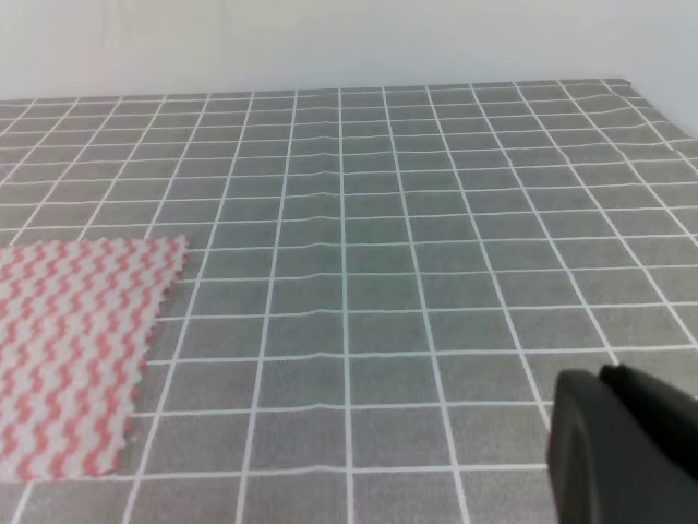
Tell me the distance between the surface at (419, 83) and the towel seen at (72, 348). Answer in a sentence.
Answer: The distance is about 0.520 metres.
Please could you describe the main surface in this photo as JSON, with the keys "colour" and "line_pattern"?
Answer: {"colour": "grey", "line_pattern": "grid of pale lines"}
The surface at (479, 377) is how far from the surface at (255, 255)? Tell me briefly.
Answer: About 0.184 metres.
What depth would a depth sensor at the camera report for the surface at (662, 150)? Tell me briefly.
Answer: Close to 0.592 metres.
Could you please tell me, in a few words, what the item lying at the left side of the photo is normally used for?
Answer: Wiping or drying things
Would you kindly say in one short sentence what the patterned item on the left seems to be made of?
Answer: It seems to be made of soft fabric.
